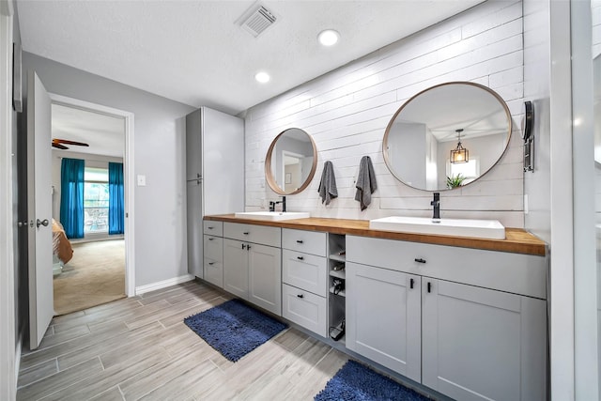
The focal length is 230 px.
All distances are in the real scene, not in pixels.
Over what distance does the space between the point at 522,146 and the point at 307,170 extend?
5.53 ft

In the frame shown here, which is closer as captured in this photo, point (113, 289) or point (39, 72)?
point (39, 72)

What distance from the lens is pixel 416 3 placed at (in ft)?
5.09

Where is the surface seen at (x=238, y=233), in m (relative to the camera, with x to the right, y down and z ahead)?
(-0.62, 0.33, 2.34)

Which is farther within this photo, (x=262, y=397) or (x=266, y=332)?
(x=266, y=332)

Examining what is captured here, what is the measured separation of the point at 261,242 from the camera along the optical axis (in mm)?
2100

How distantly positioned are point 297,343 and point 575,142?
6.12 ft

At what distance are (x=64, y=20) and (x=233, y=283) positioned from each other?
2.50 metres

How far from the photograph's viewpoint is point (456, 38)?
164 centimetres

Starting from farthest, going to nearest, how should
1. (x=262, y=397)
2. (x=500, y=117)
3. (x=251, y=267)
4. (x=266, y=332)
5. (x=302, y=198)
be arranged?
(x=302, y=198)
(x=251, y=267)
(x=266, y=332)
(x=500, y=117)
(x=262, y=397)

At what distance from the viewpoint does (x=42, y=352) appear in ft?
5.42

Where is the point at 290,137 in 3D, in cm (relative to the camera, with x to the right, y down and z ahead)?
(-11, -73, 270)

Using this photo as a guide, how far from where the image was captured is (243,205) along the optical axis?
329 cm

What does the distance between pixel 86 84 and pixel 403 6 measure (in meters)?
2.97

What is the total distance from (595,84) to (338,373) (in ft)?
5.76

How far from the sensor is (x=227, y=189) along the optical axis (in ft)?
10.1

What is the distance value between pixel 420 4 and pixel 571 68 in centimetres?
114

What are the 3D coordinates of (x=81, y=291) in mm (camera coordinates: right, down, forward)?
(-2598, 1079, 2750)

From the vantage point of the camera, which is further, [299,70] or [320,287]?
[299,70]

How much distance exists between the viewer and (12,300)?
1.16m

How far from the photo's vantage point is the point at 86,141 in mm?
5238

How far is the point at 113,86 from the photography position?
2.52m

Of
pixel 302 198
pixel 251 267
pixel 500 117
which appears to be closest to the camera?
pixel 500 117
